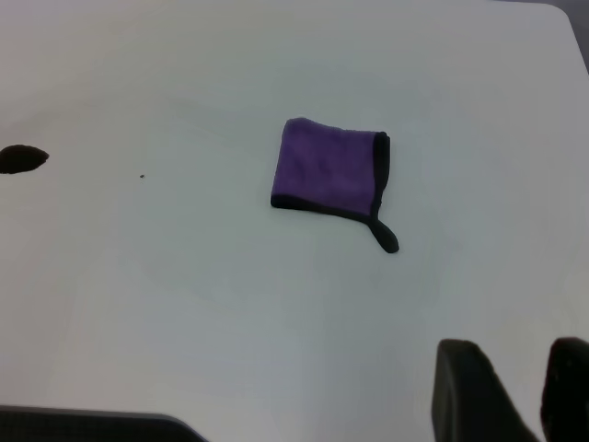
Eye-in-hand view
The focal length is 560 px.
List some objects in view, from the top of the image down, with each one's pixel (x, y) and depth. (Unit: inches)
black oval object: [16, 158], 23.7 in
purple cloth: [326, 166], 23.1 in

